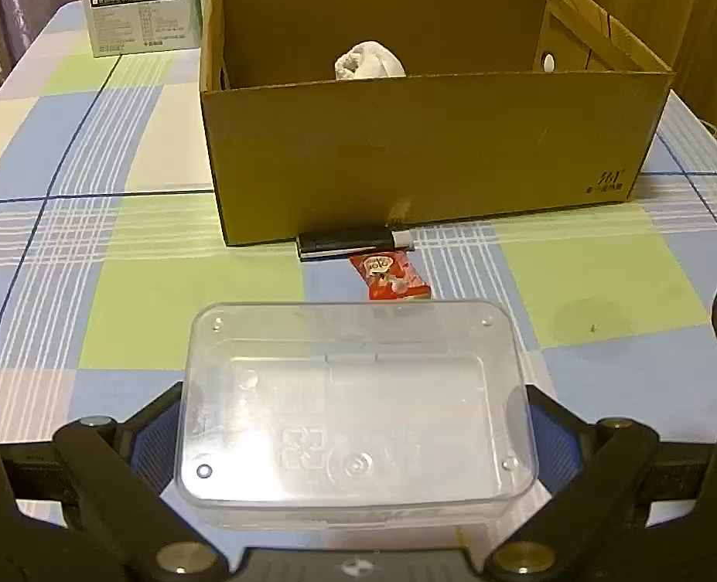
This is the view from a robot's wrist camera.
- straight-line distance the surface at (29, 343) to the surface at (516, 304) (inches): 13.0
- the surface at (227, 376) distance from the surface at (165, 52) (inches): 22.9
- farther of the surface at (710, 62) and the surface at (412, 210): surface at (710, 62)
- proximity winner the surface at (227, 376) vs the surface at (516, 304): surface at (227, 376)
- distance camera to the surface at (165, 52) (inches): 23.5
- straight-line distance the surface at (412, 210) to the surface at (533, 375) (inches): 5.8
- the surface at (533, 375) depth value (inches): 13.5
